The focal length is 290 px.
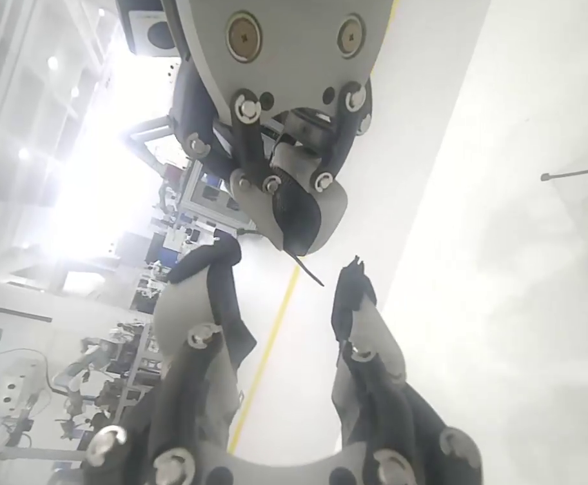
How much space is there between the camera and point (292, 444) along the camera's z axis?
145.9 cm

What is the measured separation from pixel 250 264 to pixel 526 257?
128.01 inches

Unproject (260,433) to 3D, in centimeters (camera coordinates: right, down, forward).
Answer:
(-22.9, 130.3, 178.7)

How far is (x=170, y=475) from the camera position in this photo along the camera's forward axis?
0.052 metres

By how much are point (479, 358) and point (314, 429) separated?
1.388 metres

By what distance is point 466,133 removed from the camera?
0.380m

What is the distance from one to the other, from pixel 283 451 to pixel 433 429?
1.838 metres

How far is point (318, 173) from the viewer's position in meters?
0.133

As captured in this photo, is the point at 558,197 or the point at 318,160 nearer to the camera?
the point at 318,160

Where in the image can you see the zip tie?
(307, 271)

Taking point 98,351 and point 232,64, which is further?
point 98,351

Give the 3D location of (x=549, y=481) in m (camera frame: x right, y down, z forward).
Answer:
(0.173, 0.163, 0.181)

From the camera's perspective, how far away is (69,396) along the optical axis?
272.7cm

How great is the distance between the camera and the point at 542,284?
239mm

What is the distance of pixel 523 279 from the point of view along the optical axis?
25.2 cm

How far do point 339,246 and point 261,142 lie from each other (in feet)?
5.706

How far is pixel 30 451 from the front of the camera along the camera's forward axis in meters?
2.795

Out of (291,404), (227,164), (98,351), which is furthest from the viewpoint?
(98,351)
